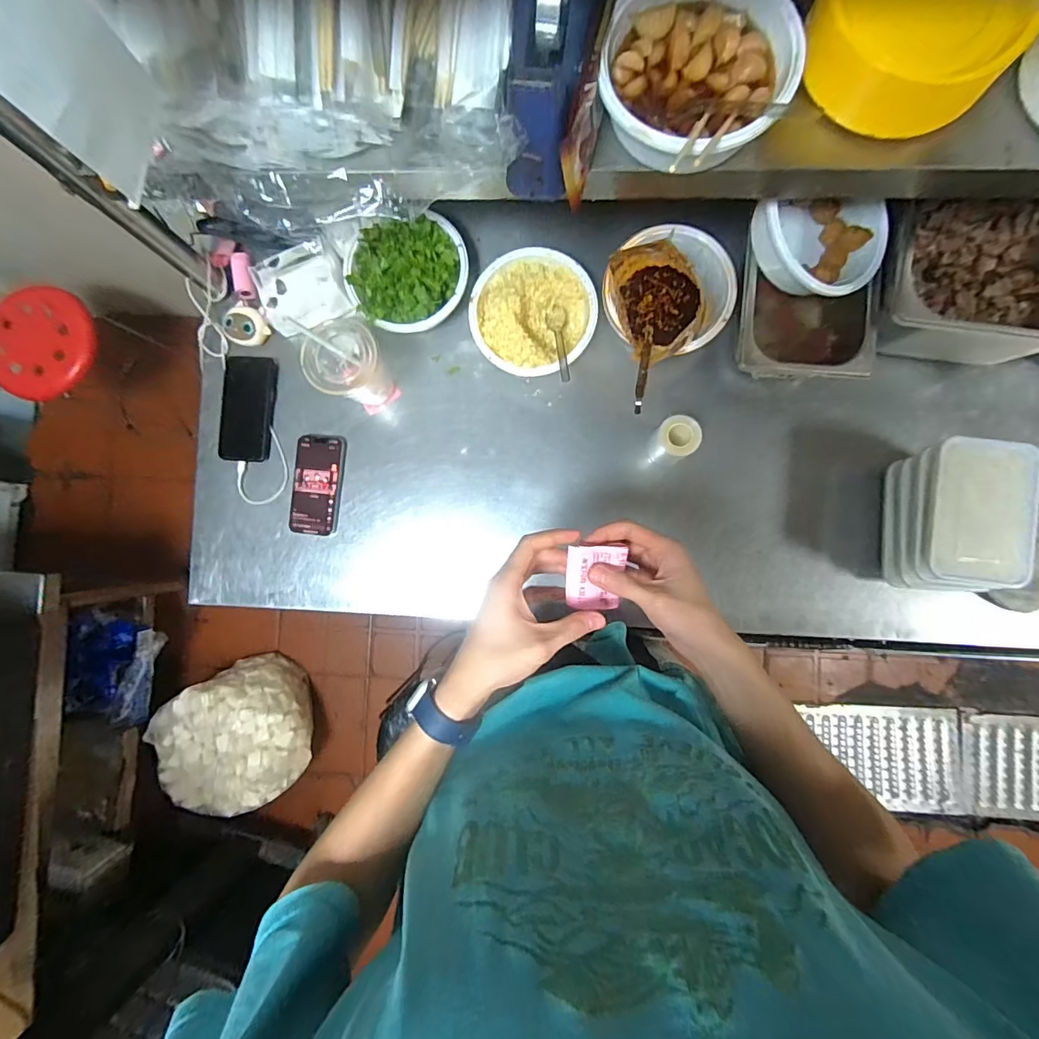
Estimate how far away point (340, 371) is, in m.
0.600
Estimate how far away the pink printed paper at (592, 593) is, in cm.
41.7
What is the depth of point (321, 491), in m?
0.702
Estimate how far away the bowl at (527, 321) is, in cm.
66.8
